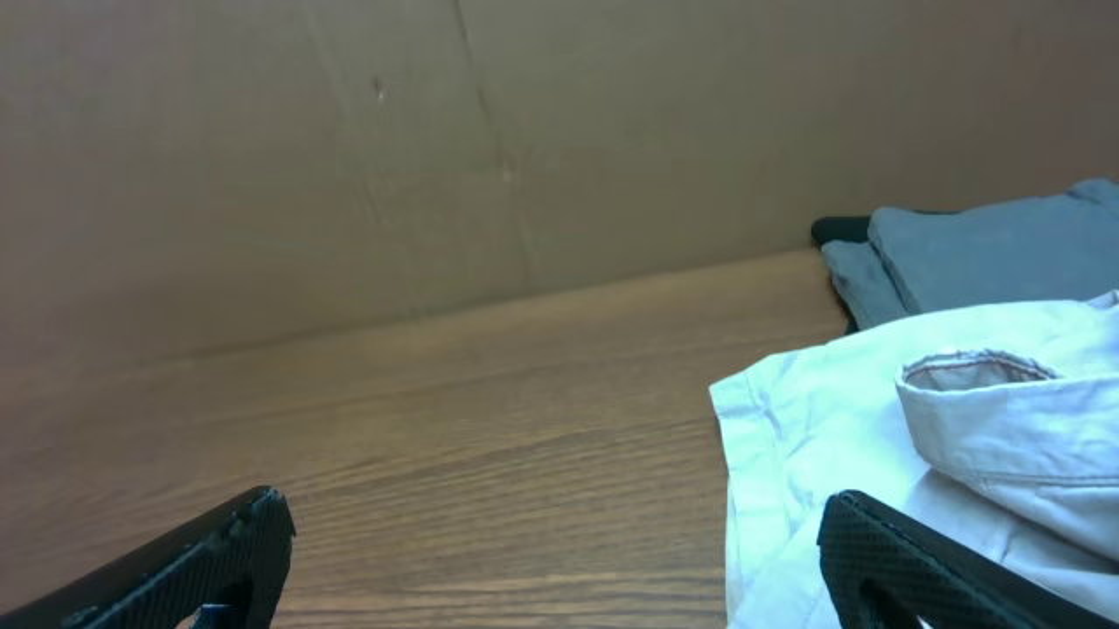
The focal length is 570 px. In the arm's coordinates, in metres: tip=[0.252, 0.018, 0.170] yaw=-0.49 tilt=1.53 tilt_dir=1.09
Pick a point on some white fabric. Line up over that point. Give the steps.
White fabric: pixel (992, 428)
Where the gripper would land: below the picture
Error right in the picture: about 0.149 m
Error up in the picture: about 0.102 m
Picture right, in the arm's axes = (cos(yaw), sin(yaw)) = (cos(-0.49), sin(-0.49)) = (0.882, -0.471)
Picture up, in the arm's axes = (-sin(yaw), cos(yaw)) = (0.471, 0.882)
Move = error right * picture right + error up * picture up = 0.149 * (0.882, -0.471) + 0.102 * (0.471, 0.882) = (0.179, 0.020) m
New position = tip + move = (0.252, 0.018) + (0.179, 0.020) = (0.431, 0.038) m
Length of the move = sqrt(0.179^2 + 0.020^2) = 0.180 m
Lined up already (within 0.02 m)? 0.180 >= 0.02, so no
